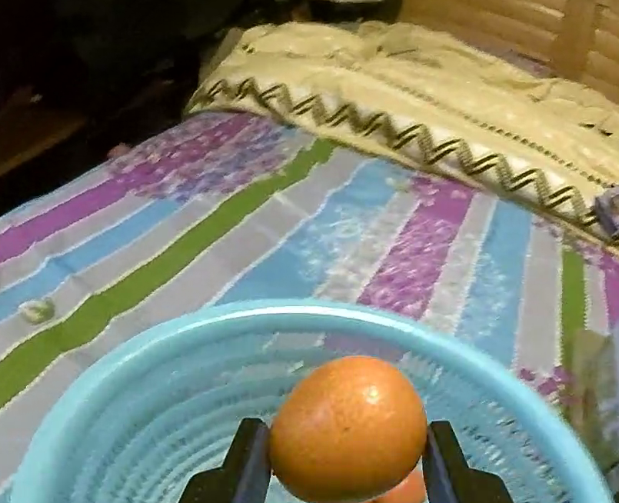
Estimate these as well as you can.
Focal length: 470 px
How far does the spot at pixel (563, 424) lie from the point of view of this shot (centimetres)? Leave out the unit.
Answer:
27.7
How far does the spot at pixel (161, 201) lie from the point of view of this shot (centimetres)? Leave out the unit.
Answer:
63.5
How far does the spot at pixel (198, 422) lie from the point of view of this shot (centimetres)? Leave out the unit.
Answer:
33.1
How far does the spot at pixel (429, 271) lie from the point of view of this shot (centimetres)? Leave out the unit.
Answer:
59.2
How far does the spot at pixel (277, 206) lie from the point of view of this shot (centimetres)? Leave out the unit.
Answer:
64.6
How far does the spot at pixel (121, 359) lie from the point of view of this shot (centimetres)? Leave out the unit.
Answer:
28.0
